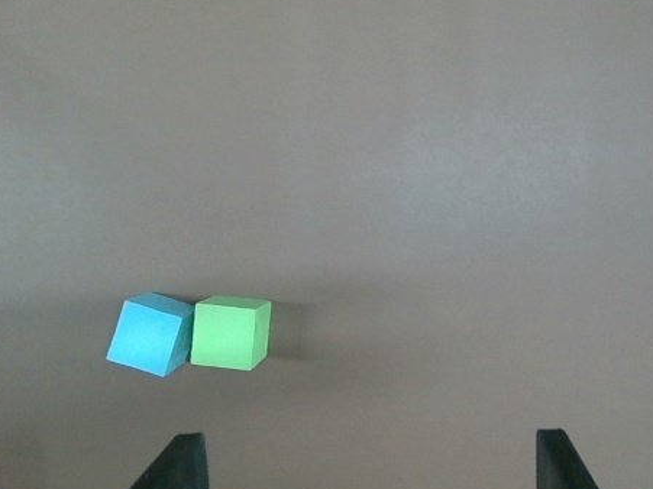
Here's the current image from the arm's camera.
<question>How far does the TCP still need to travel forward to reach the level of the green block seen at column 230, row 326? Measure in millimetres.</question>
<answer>370 millimetres</answer>
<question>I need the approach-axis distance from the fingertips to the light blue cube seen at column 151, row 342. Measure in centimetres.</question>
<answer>36.9 centimetres</answer>
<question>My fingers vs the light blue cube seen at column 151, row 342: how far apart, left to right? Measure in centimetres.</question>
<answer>Left: 23.6 centimetres</answer>
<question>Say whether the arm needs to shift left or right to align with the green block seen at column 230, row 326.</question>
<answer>Left</answer>
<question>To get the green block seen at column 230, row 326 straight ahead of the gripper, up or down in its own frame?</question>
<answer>Down</answer>
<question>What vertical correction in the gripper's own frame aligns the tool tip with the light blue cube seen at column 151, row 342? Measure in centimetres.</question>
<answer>Down: 8.7 centimetres</answer>
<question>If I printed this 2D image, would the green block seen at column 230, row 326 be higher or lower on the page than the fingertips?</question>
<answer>Higher</answer>
